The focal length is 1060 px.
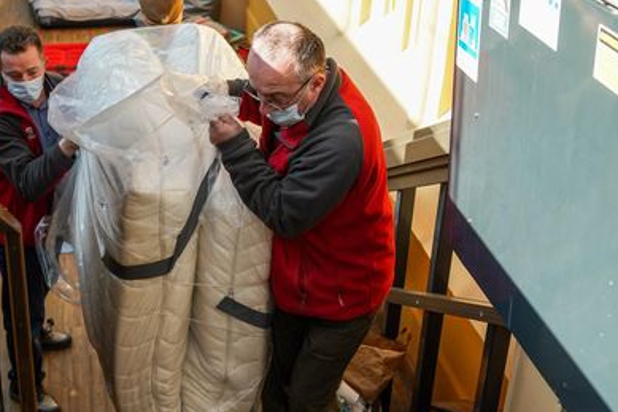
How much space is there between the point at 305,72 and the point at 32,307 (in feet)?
6.26

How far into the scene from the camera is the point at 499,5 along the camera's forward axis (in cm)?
240

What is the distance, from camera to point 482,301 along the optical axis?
12.1ft

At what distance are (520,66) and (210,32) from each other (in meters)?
1.31

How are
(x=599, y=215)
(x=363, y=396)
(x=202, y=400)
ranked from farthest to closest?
(x=363, y=396) → (x=202, y=400) → (x=599, y=215)

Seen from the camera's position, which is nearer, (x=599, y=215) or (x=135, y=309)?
(x=599, y=215)

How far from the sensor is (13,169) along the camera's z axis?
3484 mm

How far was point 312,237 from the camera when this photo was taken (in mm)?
2940

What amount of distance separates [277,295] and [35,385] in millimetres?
1604

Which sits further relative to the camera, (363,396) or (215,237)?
(363,396)

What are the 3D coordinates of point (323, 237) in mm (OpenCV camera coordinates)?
(39, 88, 2931)

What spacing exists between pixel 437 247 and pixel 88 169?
1.32 m

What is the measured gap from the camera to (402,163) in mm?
3553

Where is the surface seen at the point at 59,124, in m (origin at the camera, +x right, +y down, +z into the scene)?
(-0.74, -0.24, 3.13)

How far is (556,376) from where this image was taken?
91.0 inches

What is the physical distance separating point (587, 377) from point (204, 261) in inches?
49.4

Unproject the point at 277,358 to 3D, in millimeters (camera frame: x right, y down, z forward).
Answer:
(-97, 467, 3251)

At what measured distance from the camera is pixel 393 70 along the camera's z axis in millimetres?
5293

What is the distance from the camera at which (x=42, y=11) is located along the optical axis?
8.90 metres

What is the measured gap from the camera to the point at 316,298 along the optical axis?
298 cm

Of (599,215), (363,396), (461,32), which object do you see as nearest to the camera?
(599,215)

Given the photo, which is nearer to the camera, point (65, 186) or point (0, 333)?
point (65, 186)

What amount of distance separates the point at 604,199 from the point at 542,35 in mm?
392
